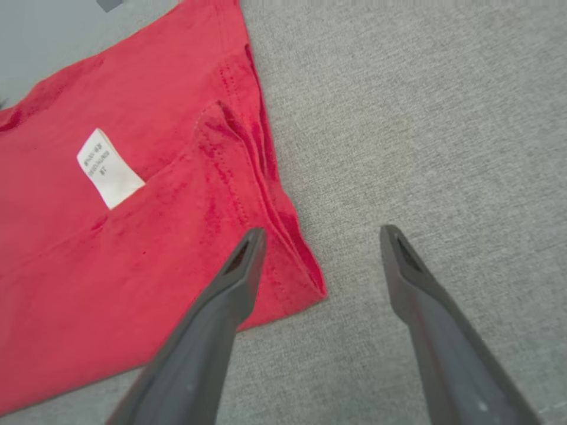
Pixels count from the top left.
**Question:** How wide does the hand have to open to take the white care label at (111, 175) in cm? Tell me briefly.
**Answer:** Around 3.2 centimeters, I'd say.

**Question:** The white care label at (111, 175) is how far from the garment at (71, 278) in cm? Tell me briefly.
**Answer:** Best guess: 6.2 centimeters.

